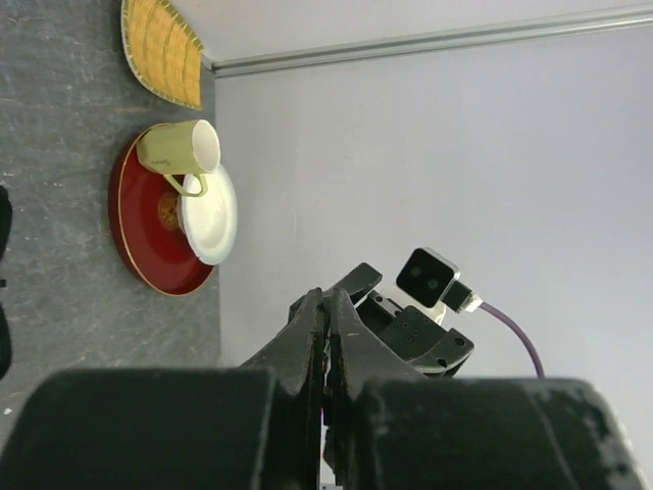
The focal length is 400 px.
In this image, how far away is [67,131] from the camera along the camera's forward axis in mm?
518

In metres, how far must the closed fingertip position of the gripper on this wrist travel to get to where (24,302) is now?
0.47

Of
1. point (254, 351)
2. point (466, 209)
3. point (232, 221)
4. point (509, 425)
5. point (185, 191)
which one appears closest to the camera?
point (509, 425)

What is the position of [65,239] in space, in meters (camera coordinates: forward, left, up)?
(0.514, 0.346, 0.010)

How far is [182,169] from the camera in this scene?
62.8cm

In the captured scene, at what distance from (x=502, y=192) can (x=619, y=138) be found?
22.9cm

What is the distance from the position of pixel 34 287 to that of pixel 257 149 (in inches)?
21.47

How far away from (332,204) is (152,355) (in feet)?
1.50

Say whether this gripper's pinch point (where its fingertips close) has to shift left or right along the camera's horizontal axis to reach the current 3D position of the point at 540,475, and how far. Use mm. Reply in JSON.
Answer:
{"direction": "right", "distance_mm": 17}

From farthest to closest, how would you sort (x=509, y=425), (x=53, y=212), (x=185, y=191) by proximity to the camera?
(x=185, y=191)
(x=53, y=212)
(x=509, y=425)

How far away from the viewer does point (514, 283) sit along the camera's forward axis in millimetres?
793

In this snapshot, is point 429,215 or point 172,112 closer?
point 172,112

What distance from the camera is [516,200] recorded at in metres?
0.79

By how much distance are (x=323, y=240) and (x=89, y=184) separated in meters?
0.47

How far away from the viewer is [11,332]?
0.45 m

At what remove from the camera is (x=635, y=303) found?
2.442ft

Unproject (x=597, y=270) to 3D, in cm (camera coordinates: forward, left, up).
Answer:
(75.7, -50.7, -4.4)

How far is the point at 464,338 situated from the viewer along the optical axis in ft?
0.98

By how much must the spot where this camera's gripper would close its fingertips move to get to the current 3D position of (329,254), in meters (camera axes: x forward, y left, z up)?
(0.730, 0.006, 0.001)

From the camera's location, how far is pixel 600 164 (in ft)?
2.47

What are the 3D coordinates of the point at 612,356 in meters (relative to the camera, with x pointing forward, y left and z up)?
(0.756, -0.536, -0.210)

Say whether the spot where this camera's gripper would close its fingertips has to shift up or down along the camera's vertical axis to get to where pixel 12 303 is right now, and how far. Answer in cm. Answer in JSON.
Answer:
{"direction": "down", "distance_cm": 4.6}

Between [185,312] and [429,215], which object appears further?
[429,215]

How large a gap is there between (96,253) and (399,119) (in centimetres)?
61.2

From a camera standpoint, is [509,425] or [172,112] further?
[172,112]

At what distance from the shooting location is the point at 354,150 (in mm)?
859

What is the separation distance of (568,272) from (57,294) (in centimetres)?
85.0
